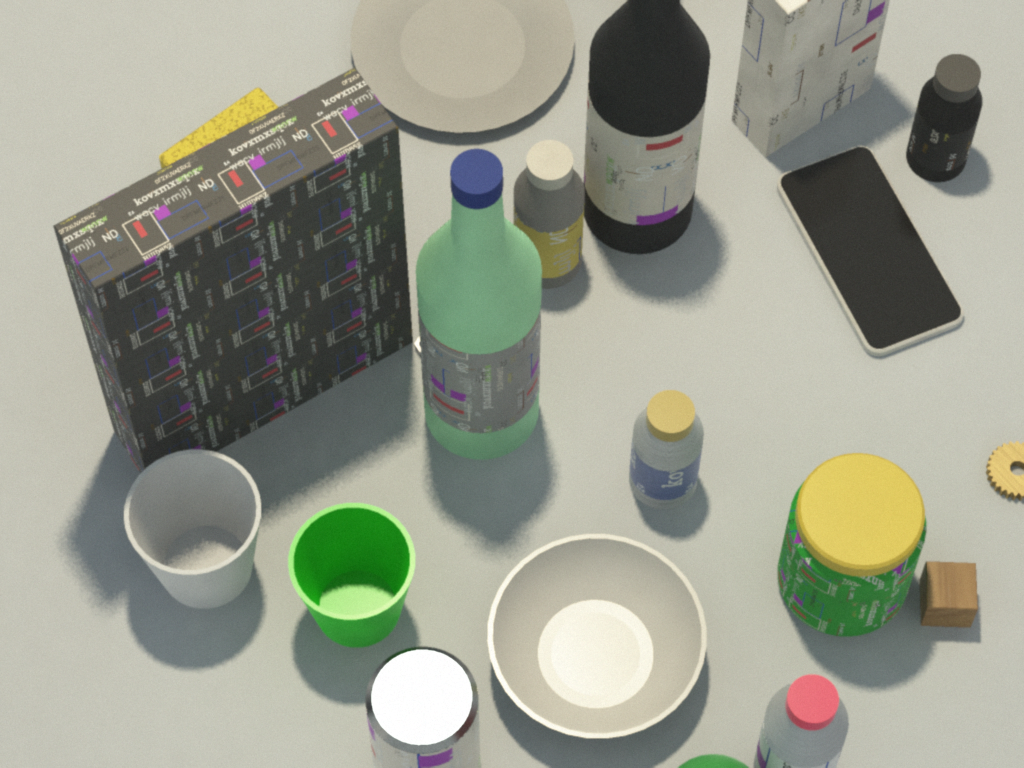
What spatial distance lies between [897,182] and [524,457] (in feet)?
1.093

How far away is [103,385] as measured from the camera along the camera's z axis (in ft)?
5.678

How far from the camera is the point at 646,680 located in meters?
1.722

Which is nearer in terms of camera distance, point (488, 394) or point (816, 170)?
point (488, 394)

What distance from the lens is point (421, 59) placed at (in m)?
1.933

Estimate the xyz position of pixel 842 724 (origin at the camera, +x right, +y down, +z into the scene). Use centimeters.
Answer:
(19.5, 20.1, 161.4)

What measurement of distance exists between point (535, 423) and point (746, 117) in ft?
0.885

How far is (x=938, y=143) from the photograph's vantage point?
6.065ft

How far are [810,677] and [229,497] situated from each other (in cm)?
39.2

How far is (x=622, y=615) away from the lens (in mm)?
1742

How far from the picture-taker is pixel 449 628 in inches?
68.60

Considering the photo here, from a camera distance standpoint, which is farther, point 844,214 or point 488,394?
point 844,214

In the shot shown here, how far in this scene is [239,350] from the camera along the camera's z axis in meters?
1.703

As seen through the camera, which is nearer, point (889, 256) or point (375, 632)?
point (375, 632)

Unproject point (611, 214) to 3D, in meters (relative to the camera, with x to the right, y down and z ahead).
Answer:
(0.067, -0.113, 1.829)

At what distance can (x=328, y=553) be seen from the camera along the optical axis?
172.9 cm

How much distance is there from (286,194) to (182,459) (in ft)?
0.699
